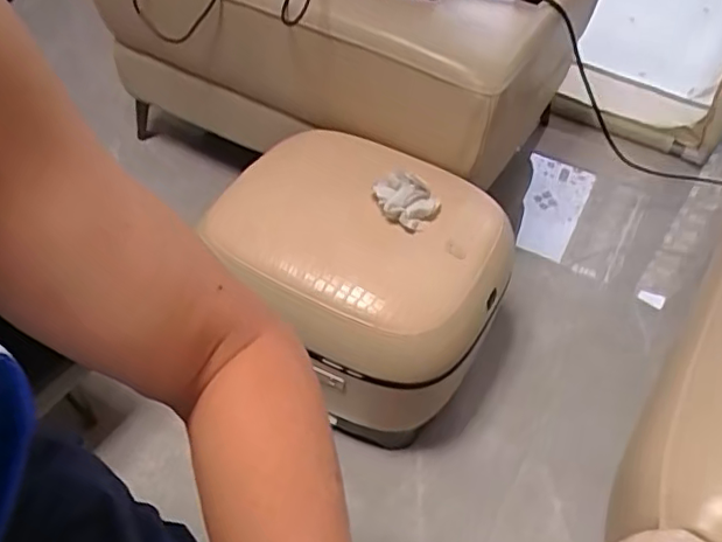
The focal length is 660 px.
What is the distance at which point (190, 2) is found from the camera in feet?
3.32

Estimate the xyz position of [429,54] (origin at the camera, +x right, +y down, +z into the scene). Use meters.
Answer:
(0.091, -0.287, 0.875)

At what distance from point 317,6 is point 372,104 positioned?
0.17 metres

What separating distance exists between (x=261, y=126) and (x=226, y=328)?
89.8 cm

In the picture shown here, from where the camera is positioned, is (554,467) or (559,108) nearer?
(554,467)

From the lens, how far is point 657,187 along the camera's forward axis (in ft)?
4.68

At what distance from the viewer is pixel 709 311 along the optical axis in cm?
66.5

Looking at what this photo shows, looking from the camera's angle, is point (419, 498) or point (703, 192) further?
point (703, 192)

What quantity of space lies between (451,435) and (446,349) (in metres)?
0.26

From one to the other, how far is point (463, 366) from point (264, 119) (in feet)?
1.86

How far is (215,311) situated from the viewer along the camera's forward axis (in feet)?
1.10

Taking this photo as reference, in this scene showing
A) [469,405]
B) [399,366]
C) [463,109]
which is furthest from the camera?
[469,405]

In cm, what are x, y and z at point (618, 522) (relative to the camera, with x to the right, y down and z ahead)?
(21.6, 21.1, 55.3)

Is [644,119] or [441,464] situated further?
[644,119]

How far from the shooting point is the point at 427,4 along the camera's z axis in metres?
0.92

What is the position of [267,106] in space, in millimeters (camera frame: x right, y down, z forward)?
(-161, -283, 1137)

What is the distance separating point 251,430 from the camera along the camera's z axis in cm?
31.6

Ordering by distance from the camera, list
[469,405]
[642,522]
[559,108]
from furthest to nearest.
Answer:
[559,108] > [469,405] > [642,522]

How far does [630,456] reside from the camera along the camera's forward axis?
0.60 meters

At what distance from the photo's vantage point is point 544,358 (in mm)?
1255

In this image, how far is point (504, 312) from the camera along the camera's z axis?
1.05 metres

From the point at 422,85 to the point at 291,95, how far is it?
25.3 centimetres

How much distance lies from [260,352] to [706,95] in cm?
175.9
